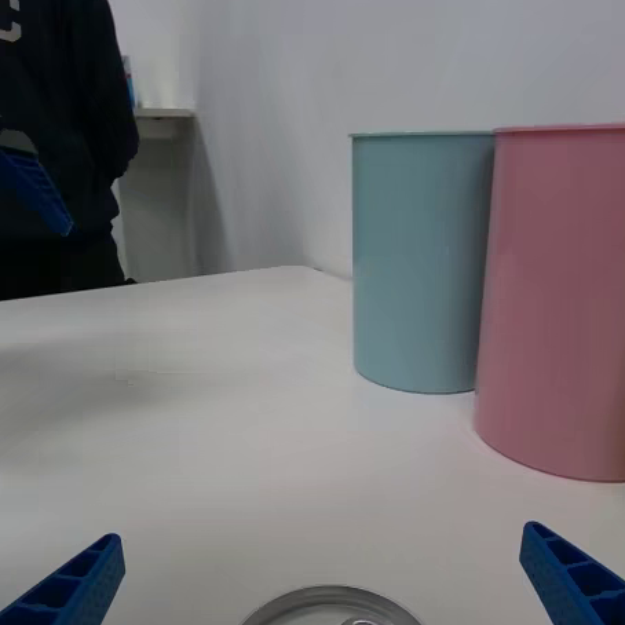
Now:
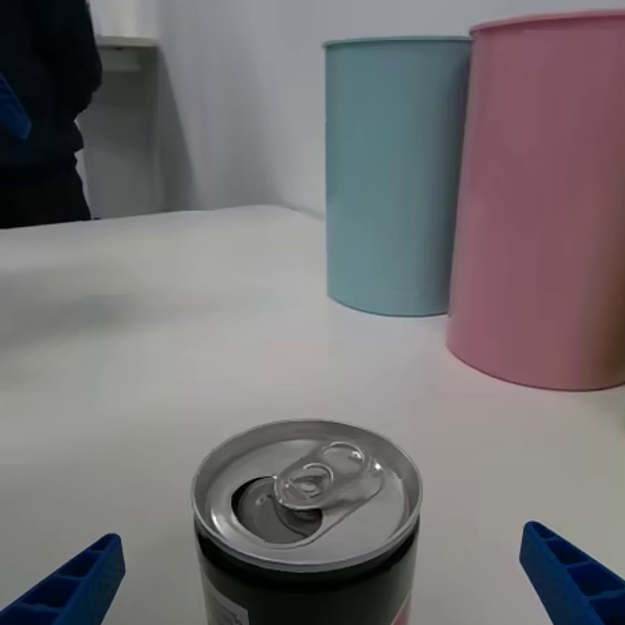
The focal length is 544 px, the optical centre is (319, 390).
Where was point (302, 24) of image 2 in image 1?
[330, 100]
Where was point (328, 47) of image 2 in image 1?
[354, 138]
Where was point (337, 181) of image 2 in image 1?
[364, 263]
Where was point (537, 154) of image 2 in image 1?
[563, 253]
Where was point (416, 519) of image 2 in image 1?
out of view
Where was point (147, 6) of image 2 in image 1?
[185, 80]
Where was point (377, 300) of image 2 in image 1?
[404, 379]
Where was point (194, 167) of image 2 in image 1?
[225, 227]
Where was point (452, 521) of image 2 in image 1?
out of view
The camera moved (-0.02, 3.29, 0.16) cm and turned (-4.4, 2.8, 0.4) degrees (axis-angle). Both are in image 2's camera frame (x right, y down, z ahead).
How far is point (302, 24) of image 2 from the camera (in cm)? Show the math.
In image 1: (330, 100)
Lens distortion: too large to triangulate
Estimated depth ≈ 81.8 cm
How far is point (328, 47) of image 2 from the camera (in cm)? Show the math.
In image 1: (354, 138)
Lens distortion: too large to triangulate
Estimated depth ≈ 43.8 cm
